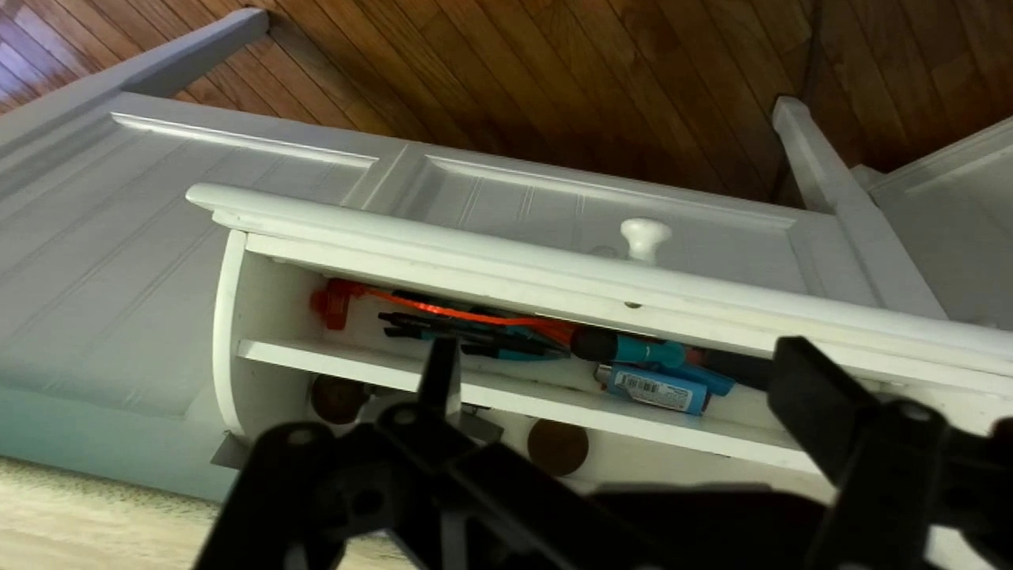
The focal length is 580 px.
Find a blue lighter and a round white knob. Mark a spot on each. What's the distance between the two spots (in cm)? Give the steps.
Blue lighter: at (656, 389), depth: about 45.0 cm
Round white knob: at (646, 237), depth: about 32.6 cm
Offset in the image plane: about 11.3 cm
Depth offset = 45.0 - 32.6 = 12.4 cm
Distance = sqrt(offset in the image plane^2 + depth offset^2) = sqrt(11.3^2 + 12.4^2) = 16.8 cm
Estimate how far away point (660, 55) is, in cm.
106.8
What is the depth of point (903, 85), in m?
1.047
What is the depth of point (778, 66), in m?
1.054
